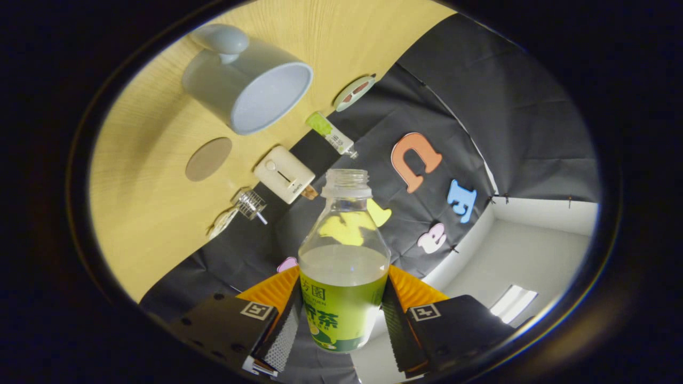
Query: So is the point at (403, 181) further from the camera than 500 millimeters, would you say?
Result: yes
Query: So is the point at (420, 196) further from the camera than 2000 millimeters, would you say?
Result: no
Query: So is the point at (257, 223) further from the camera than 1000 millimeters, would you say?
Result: no
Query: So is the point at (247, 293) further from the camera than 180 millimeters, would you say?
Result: no
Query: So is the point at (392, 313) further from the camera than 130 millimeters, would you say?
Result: no
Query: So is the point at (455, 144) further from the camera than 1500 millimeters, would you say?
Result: no
